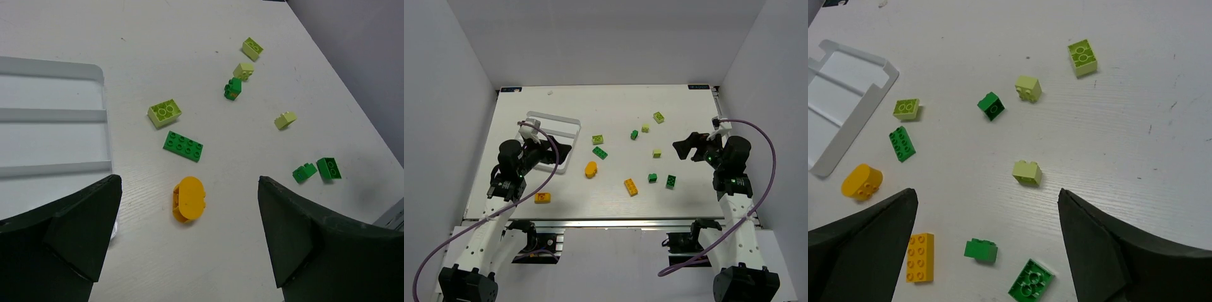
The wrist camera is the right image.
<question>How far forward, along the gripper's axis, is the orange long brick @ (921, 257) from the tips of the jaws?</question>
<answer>~5.1 cm.</answer>
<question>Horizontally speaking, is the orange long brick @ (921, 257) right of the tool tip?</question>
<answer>No.</answer>
